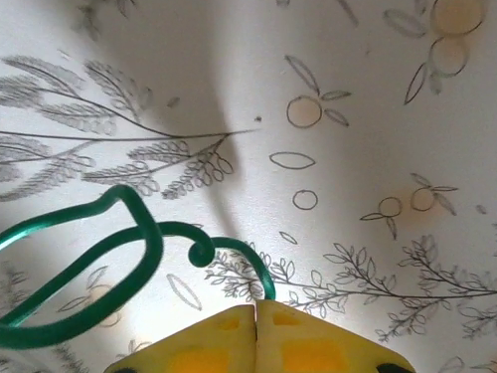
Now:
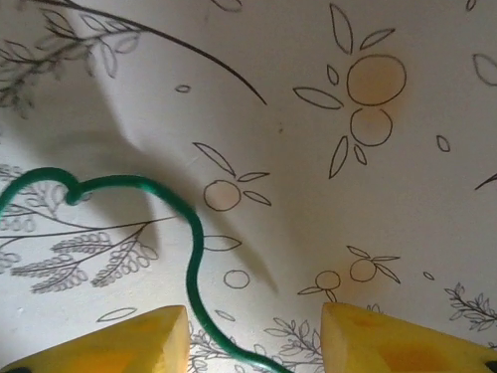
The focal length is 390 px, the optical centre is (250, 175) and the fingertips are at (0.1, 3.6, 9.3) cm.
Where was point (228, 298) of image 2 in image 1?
[294, 219]
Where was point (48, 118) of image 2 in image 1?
[148, 19]
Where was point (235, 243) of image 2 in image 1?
[309, 162]
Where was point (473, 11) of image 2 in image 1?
out of view
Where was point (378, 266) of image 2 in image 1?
[437, 196]
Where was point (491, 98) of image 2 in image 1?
out of view
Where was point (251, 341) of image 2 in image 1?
[310, 267]
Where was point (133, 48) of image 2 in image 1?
out of view
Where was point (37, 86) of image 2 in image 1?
out of view
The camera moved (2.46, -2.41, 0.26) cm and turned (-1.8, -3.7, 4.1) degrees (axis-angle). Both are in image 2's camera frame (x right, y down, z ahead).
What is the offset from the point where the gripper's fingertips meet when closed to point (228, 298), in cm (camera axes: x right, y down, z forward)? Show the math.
Match in image 1: (294, 219)
Lens distortion: small
Corrected for the turn = (294, 219) rotated by (1.8, 3.7, -4.1) degrees = (322, 203)
Parallax in y = 203 - 298 = -95 px
Pixels from centre = 203 - 175 = 28 px
Depth = (focal length × move down - pixels from centre × move ahead) / parallax = (390 × (-2.41) - 28 × 0.26) / (-95) = (-939.9 - 7.28) / (-95) = -947.18 / (-95) = 10.0 cm
Right of the camera = (x - centre x) × depth / focal length = (228 - 250) × 10.0 / 390 = -0.6 cm
Down from the camera = (y - centre y) × depth / focal length = (298 - 175) × 10.0 / 390 = 3.2 cm
Offset = (right, down, depth) - fingertips = (-0.6, 3.2, 10.0) - (0.1, 3.6, 9.3) = (-0.7, -0.4, 0.7) cm
Between the fingers? maybe
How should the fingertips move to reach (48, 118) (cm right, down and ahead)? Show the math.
Match in image 1: (148, 19)
Lens distortion: small
Corrected for the turn = (148, 19) rotated by (1.8, 3.7, -4.1) degrees = (162, 14)
Parallax in x = 162 - 48 = 114 px
Pixels from centre = 162 - 250 = -88 px
Depth = (focal length × move right - pixels from centre × move ahead) / parallax = (390 × 2.46 - (-88) × 0.26) / 114 = (959.4 - (-22.88)) / 114 = 982.28 / 114 = 8.6 cm
Right of the camera = (x - centre x) × depth / focal length = (48 - 250) × 8.6 / 390 = -4.5 cm
Down from the camera = (y - centre y) × depth / focal length = (118 - 175) × 8.6 / 390 = -1.3 cm
Offset = (right, down, depth) - fingertips = (-4.5, -1.3, 8.6) - (0.1, 3.6, 9.3) = (-4.6, -4.9, -0.7) cm
Between the fingers? no
